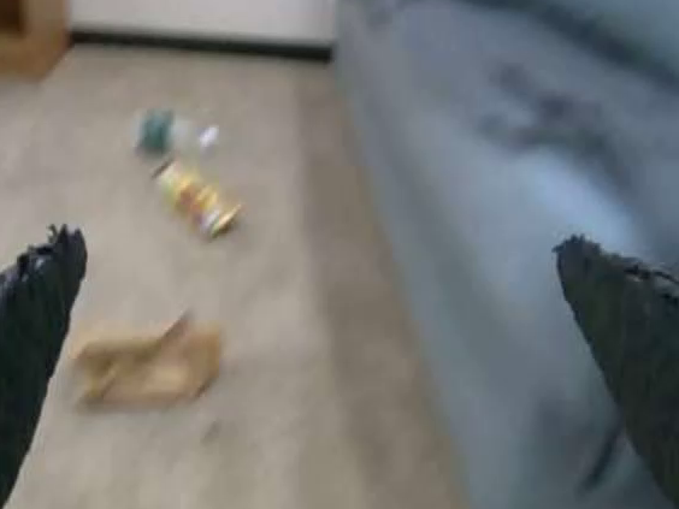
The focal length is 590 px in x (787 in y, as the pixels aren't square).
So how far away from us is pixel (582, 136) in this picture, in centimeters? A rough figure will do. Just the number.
48
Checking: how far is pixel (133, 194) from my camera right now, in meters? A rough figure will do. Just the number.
1.07
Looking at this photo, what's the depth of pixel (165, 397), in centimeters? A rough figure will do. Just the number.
68
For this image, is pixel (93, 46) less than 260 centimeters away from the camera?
Yep
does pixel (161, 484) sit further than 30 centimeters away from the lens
Yep
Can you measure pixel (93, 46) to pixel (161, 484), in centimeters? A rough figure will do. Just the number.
142
